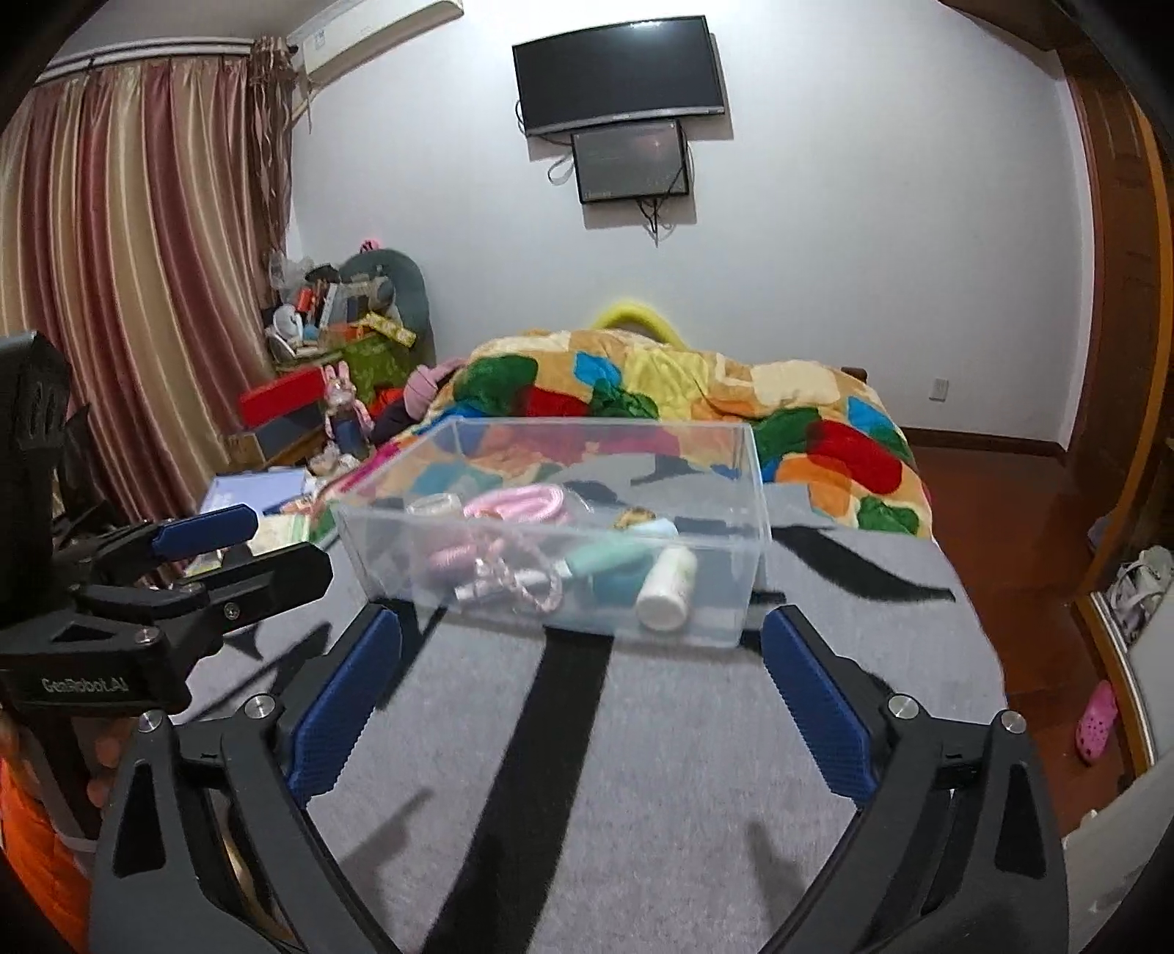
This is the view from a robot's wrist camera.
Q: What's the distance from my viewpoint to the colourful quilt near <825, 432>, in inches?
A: It's about 24.4 in away.
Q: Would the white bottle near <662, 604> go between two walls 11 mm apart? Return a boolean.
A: false
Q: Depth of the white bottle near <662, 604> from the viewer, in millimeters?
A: 226 mm from the camera.
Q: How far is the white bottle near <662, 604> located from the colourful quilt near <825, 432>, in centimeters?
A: That's roughly 54.0 cm.
